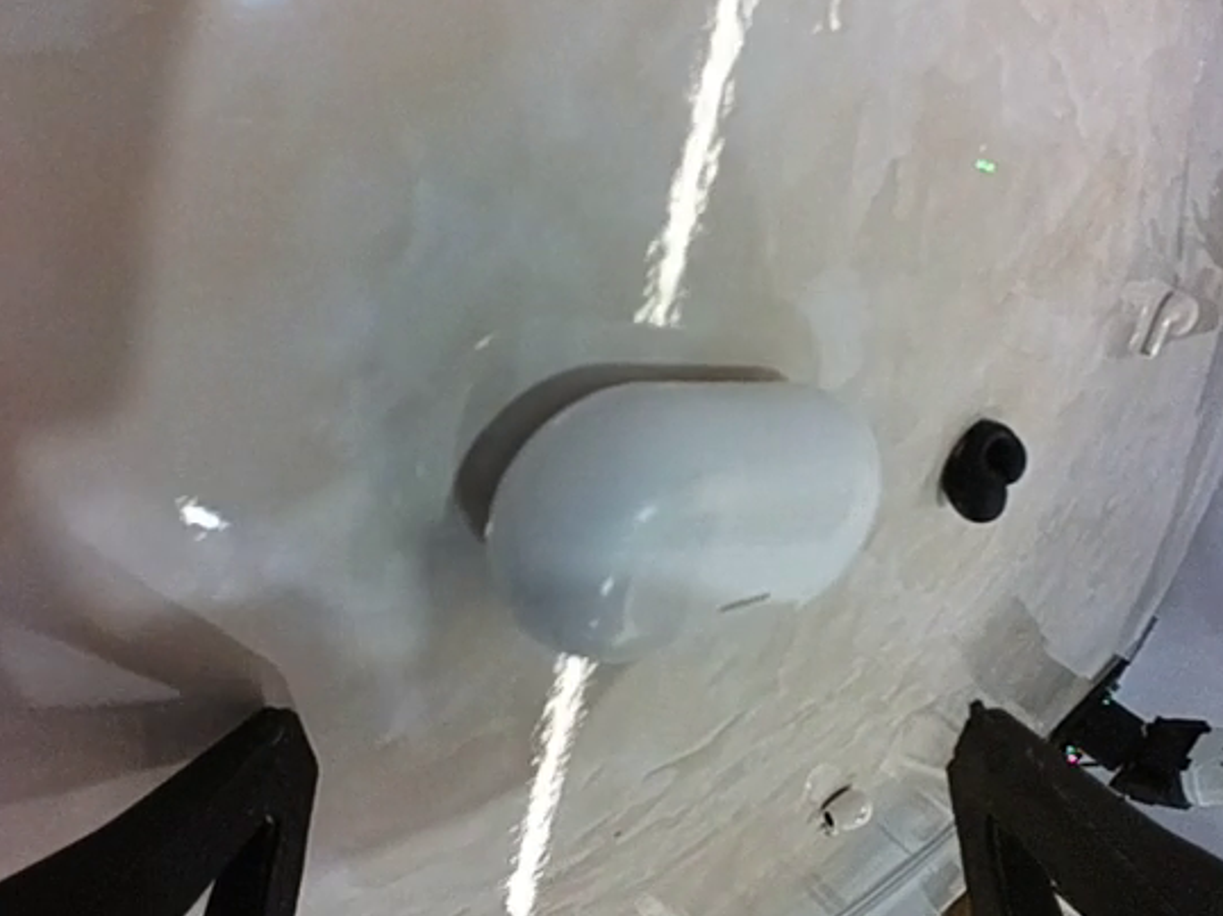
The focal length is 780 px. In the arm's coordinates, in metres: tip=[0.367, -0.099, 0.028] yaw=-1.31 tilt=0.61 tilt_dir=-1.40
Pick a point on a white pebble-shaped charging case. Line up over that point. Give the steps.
White pebble-shaped charging case: pixel (683, 510)
Where the gripper would land: (514, 625)
Gap right in the picture ≈ 0.014 m
Gap up in the picture ≈ 0.032 m
Picture right, in the arm's axes = (cos(yaw), sin(yaw)) = (cos(-1.31), sin(-1.31)) = (0.258, -0.966)
Picture up, in the arm's axes = (-sin(yaw), cos(yaw)) = (0.966, 0.258)
Move = gap right × picture right + gap up × picture up = 0.014 × (0.258, -0.966) + 0.032 × (0.966, 0.258) = (0.035, -0.005) m
Goal = tip + move = (0.367, -0.099) + (0.035, -0.005) = (0.402, -0.104) m
Distance to move = √(0.035² + (-0.005)²) = 0.035 m
Lined up to begin with (within 0.02 m)? 0.035 ≥ 0.02, so no
